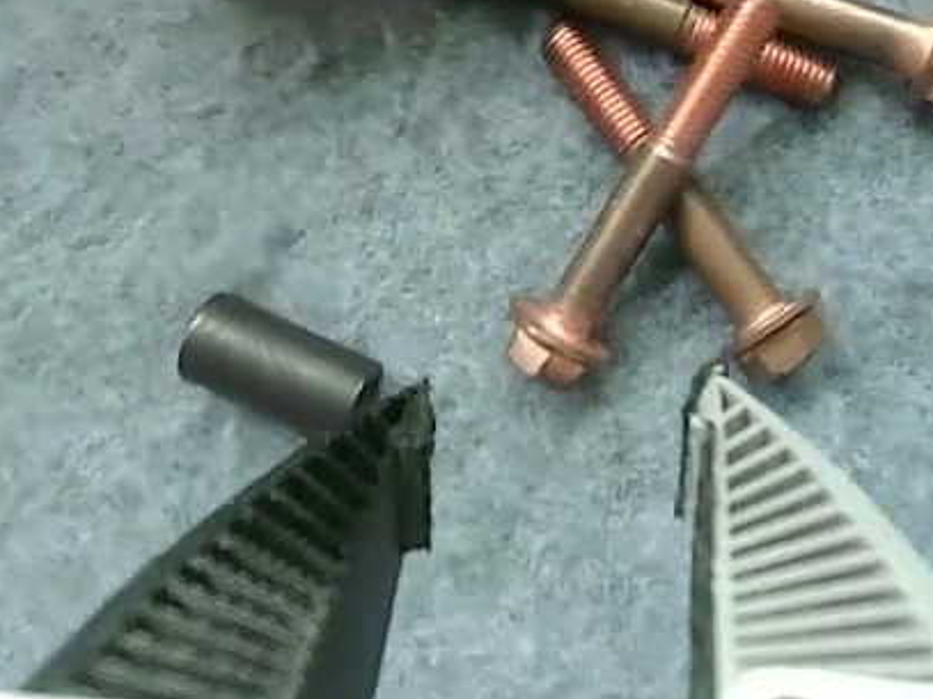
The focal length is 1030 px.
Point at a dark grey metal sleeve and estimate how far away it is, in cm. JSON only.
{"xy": [257, 360], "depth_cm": 18.6}
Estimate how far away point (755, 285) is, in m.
0.18
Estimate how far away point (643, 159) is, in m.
0.17
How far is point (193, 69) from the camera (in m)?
0.21
